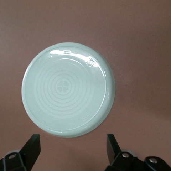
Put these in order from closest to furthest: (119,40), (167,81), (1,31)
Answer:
(167,81), (119,40), (1,31)

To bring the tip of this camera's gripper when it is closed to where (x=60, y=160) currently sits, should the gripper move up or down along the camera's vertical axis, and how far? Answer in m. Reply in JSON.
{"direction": "down", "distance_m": 0.071}

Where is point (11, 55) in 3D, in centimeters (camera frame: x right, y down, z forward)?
(-16.4, -6.6, 29.8)

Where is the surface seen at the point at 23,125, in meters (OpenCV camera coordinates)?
(-0.124, 0.079, 0.267)

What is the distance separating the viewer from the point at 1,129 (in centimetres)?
27.4

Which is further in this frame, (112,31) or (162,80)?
(112,31)

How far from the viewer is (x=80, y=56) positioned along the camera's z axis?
0.828 ft

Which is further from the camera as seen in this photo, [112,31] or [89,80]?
[112,31]

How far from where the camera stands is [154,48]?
24.7cm

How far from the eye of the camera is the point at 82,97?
236mm

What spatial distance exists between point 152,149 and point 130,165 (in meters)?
0.151

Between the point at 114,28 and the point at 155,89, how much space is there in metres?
0.136

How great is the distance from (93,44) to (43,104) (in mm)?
147

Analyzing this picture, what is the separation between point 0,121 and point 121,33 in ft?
0.981

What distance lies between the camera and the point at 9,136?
0.268 m

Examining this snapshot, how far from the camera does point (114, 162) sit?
0.099m

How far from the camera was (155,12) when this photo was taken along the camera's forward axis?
25.7 cm

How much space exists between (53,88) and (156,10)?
0.780ft

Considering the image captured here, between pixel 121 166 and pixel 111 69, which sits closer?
pixel 121 166

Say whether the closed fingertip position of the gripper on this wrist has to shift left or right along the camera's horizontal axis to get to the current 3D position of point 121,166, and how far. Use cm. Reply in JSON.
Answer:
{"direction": "right", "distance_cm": 4.0}

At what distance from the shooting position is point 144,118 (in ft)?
0.758

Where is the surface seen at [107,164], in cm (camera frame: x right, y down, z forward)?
(3.6, 13.0, 22.7)

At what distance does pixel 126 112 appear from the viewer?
9.29 inches

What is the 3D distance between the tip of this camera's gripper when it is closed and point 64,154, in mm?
102

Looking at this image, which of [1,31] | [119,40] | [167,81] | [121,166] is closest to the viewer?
[121,166]

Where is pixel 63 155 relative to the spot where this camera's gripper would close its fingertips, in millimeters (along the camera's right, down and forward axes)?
(-25, 60, 80)

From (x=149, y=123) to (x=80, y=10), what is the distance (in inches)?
9.95
